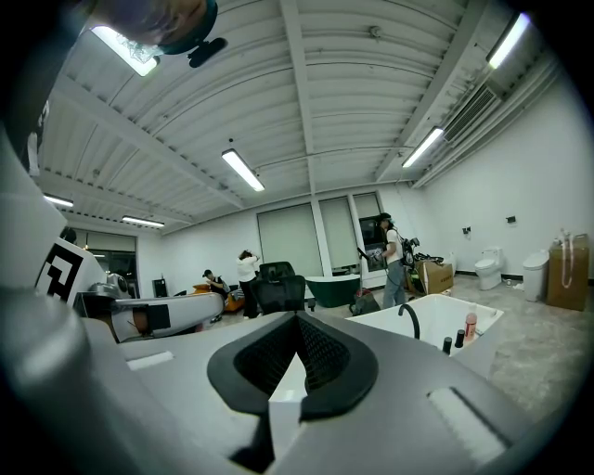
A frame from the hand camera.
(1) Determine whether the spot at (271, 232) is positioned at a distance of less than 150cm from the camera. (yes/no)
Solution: no
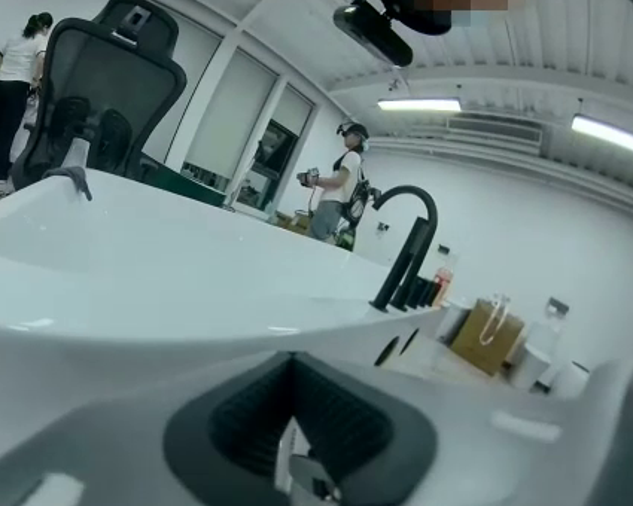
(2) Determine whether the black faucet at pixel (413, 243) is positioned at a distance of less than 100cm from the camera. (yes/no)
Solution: yes
